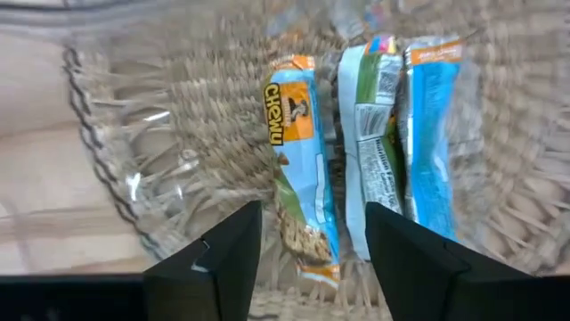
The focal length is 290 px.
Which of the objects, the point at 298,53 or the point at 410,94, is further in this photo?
the point at 298,53

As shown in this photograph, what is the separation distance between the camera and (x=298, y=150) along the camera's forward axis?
0.160 metres

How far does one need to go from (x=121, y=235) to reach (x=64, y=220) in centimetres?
4.1

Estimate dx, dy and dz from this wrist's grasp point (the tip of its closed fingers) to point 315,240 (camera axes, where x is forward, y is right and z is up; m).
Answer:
(0.057, 0.006, -0.025)

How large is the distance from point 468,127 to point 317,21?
0.117 metres

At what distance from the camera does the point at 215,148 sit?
18.8 cm

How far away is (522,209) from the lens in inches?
7.51

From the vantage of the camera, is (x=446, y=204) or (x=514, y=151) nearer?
(x=446, y=204)

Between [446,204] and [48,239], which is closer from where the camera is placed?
[446,204]

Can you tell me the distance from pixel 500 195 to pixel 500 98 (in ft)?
0.208

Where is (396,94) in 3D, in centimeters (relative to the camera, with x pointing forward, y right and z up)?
(15.6, 5.9, 3.7)

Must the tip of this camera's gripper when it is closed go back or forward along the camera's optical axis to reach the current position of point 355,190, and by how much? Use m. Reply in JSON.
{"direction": "forward", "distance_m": 0.052}

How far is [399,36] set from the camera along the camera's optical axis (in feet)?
0.582

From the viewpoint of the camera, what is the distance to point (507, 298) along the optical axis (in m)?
0.045

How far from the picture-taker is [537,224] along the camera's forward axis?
0.630ft

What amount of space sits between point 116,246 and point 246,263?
16.6cm

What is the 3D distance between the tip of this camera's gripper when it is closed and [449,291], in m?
0.056

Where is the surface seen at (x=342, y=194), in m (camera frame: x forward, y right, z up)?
(0.189, 0.036, -0.021)

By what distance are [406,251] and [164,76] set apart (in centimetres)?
17.4

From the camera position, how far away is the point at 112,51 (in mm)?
182

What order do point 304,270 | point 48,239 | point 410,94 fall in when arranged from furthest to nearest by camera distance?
point 48,239, point 304,270, point 410,94

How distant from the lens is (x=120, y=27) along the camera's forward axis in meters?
0.181

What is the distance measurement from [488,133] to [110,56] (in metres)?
0.247

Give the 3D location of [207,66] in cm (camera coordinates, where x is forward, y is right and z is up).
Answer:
(18.2, -5.0, 6.1)

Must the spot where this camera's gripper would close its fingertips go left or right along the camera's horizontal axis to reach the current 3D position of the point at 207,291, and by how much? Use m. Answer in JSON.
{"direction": "left", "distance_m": 0.025}

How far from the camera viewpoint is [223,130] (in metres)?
0.187

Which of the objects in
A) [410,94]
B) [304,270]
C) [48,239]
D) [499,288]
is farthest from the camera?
[48,239]
